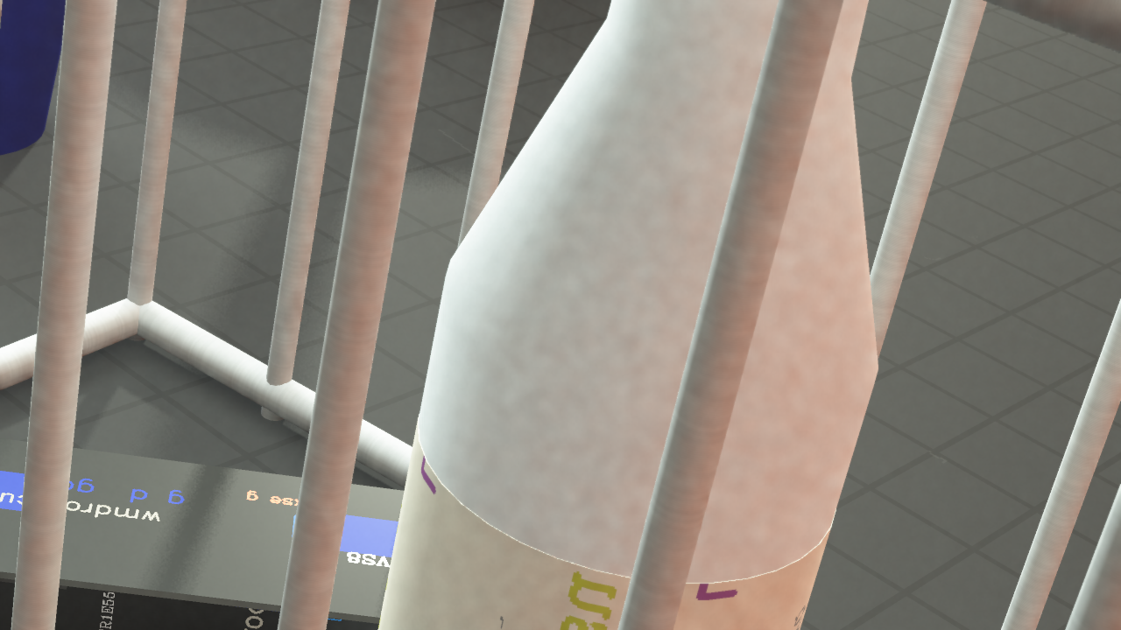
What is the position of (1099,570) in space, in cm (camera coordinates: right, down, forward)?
(5.1, 2.4, 19.7)

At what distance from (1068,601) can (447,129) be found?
0.873 ft

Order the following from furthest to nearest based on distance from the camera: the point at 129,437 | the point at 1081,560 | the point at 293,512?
the point at 1081,560
the point at 129,437
the point at 293,512

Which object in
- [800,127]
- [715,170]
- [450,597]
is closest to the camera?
[800,127]

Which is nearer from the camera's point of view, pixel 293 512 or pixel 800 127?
pixel 800 127

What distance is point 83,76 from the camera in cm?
25.7

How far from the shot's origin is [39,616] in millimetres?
296

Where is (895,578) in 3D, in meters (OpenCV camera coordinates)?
(0.079, 0.062, 0.495)

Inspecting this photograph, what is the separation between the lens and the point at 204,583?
0.379 meters

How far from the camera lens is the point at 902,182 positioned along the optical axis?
387 millimetres

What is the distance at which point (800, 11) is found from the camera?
197 millimetres

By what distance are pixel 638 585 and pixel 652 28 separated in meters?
0.069

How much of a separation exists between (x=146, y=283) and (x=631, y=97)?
0.281 metres

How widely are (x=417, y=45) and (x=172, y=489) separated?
19.5 centimetres

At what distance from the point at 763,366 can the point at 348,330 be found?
5.3 cm

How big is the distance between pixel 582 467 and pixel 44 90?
0.377 m

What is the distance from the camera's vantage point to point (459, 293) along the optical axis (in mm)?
276

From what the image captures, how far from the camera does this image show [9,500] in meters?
0.390

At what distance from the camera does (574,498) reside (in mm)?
267

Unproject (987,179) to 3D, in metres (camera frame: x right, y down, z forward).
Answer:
(0.147, -0.047, 0.725)

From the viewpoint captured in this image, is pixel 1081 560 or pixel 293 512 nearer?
pixel 293 512

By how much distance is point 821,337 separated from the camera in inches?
10.46

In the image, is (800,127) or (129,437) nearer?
(800,127)
